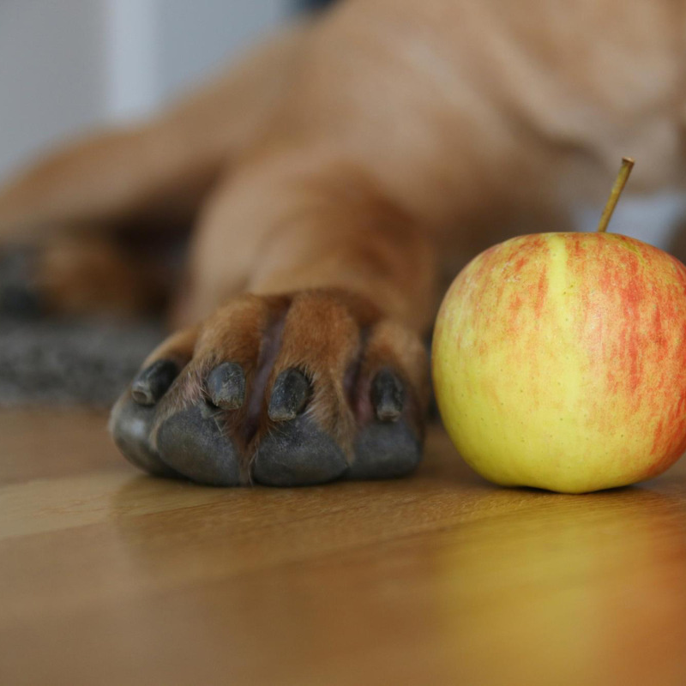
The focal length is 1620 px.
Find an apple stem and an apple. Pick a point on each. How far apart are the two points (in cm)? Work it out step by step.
Apple stem: pixel (616, 192), depth ≈ 43.2 cm
Apple: pixel (574, 361), depth ≈ 40.7 cm
Offset in the image plane ≈ 4.6 cm
Depth offset = 43.2 − 40.7 = 2.5 cm
Straight-line distance = √(offset in the image plane² + depth offset²) = √(4.6² + 2.5²) = 5.2 cm
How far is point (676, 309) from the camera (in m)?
0.418
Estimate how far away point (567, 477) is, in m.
0.423
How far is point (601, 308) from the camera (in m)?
0.408
